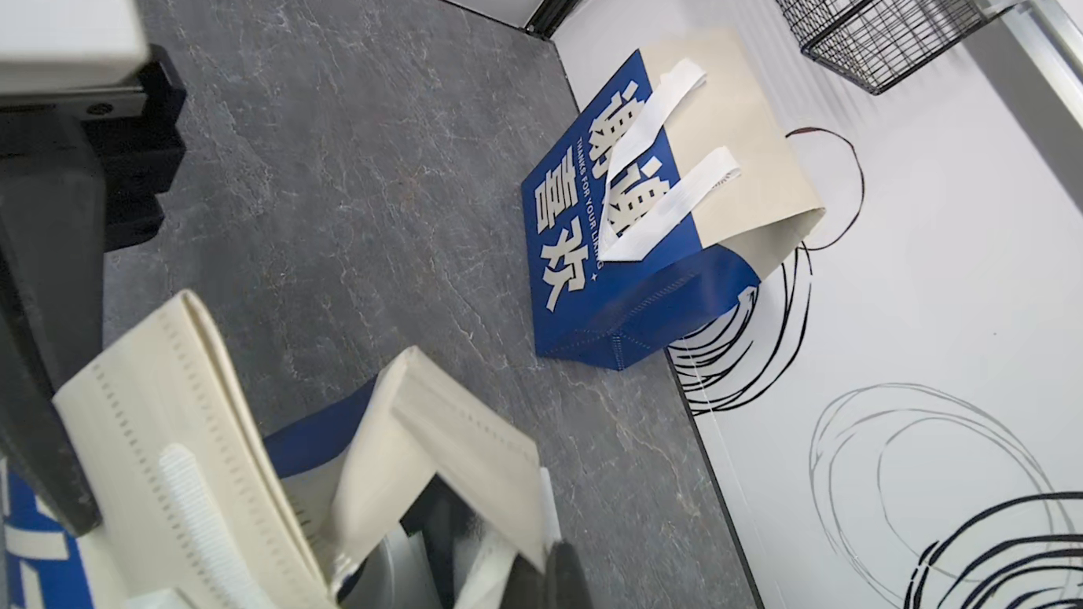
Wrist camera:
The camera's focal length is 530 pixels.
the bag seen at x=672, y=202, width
Close to 251 mm.
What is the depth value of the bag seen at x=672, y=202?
Maybe 401 mm.
